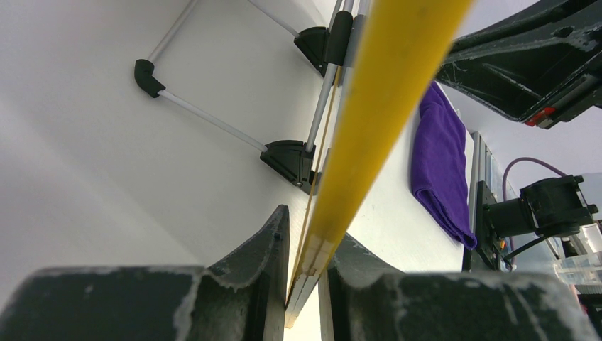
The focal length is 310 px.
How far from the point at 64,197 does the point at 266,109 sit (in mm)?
161

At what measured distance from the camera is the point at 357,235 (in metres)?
0.30

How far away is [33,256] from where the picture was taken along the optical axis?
13.5cm

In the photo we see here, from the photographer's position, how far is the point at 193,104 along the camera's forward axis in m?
0.22

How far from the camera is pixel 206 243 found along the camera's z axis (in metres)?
0.19

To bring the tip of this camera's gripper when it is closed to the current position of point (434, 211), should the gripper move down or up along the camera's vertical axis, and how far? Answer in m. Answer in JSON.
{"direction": "down", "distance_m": 0.036}

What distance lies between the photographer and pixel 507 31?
0.21 meters

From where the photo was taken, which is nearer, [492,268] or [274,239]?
[274,239]

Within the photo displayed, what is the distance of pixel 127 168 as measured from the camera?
0.17 m

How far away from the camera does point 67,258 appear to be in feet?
0.47

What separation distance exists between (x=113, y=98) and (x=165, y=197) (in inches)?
2.63

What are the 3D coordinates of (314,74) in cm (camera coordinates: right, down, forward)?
(1.0, -10.8, 34.3)

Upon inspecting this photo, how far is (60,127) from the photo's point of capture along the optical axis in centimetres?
15.9

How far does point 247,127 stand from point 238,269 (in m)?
0.19

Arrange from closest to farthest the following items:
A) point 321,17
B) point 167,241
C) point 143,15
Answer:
point 167,241 < point 143,15 < point 321,17

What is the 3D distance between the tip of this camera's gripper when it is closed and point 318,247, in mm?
79

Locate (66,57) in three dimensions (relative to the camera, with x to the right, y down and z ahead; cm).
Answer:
(-13.6, -6.5, 17.3)

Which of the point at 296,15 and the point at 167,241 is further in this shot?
the point at 296,15

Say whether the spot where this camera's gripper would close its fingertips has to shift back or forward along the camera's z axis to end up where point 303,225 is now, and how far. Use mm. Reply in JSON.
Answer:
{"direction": "forward", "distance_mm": 100}

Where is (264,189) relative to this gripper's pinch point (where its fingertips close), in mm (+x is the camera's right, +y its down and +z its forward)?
(-30, -5, 88)

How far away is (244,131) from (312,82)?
0.12 m

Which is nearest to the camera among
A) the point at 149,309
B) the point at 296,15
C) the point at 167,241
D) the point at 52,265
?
the point at 149,309

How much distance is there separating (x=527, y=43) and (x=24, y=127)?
0.29 metres

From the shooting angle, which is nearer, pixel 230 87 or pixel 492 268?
pixel 230 87

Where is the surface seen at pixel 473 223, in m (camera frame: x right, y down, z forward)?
(0.283, 0.088, 0.514)

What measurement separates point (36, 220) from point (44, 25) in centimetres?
11.1

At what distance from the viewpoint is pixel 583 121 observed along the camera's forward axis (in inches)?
26.87
